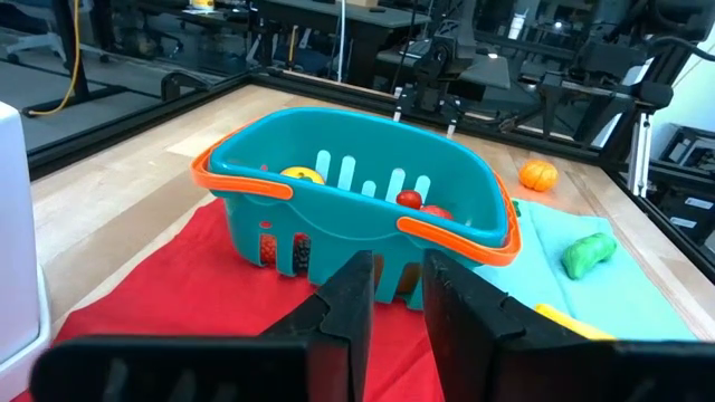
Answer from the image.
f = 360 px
Left or right: which way must the jaws travel to line up with the red cloth seen at <194, 292>?
Answer:
left
Which way should I jog the tool to line it up with the light-teal cloth seen at <615, 300>, left or right?
Answer:
right
How far should the end effector advance along its axis to be level with the red cloth seen at <194, 292>? I need it in centimeters.
Answer:
approximately 13.0 centimetres
How much more forward travel do the fingers need to be level with the light-teal cloth seen at <615, 300>? I need it in centimeters.
Answer:
approximately 20.0 centimetres
Going by the picture from the wrist, should the gripper shift up or shift down to point at the red cloth seen at <194, 292>?
Answer:
down
